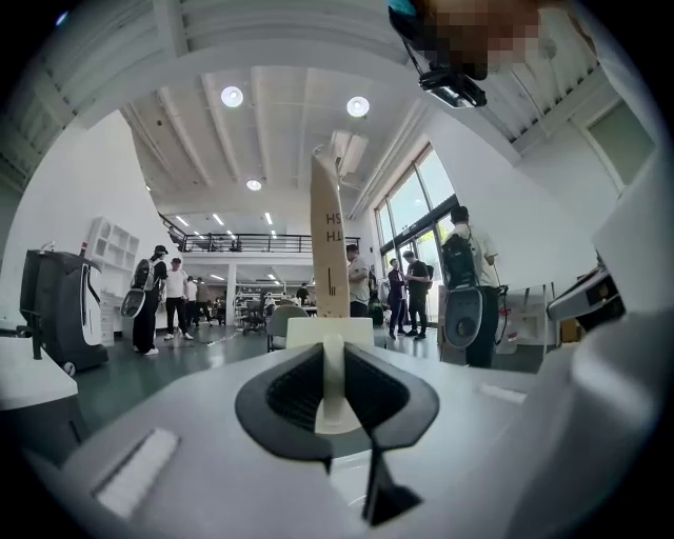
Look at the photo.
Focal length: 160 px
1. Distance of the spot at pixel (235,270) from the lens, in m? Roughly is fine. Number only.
5.76
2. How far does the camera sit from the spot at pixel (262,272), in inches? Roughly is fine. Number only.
264
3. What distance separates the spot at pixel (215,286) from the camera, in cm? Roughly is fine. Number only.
591
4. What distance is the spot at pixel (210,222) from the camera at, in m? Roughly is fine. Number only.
6.85
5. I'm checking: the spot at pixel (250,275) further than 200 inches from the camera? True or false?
true
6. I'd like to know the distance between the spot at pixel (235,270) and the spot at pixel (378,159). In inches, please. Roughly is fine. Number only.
270
